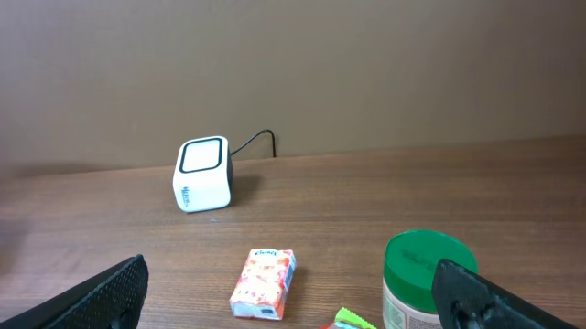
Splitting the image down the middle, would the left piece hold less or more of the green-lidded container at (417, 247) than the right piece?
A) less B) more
A)
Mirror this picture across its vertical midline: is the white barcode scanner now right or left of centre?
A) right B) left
A)
